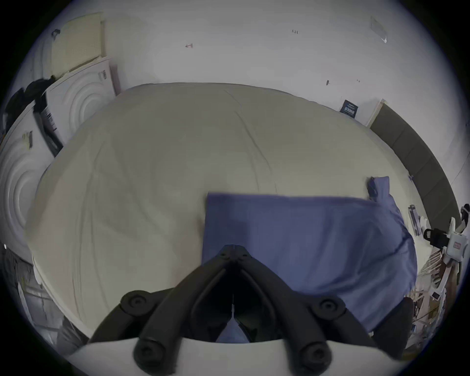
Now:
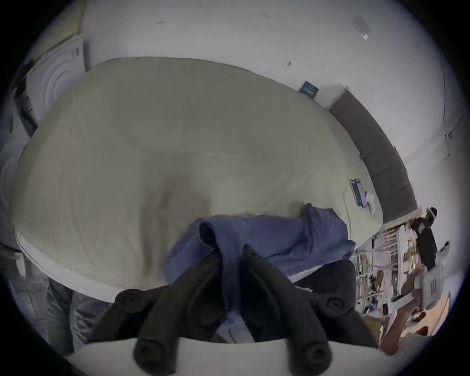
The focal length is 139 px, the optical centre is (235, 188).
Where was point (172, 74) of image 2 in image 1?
[217, 99]
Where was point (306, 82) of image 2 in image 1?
[346, 101]
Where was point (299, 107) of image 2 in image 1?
[351, 131]
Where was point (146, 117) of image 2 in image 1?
[200, 155]
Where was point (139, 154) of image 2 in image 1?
[201, 214]
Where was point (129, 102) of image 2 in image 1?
[173, 133]
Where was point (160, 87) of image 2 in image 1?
[208, 114]
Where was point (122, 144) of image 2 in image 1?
[171, 195]
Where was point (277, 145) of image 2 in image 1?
[355, 184]
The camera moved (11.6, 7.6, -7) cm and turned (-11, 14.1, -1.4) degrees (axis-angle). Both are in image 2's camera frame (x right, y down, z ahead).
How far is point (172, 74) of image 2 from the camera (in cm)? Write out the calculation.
Same point in image 1: (217, 99)
Lens distortion: too large to triangulate
Depth by eye ~ 44.3 cm
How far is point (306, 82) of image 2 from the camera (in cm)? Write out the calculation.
Same point in image 1: (346, 101)
Lens distortion: too large to triangulate
Depth by eye ~ 86.1 cm
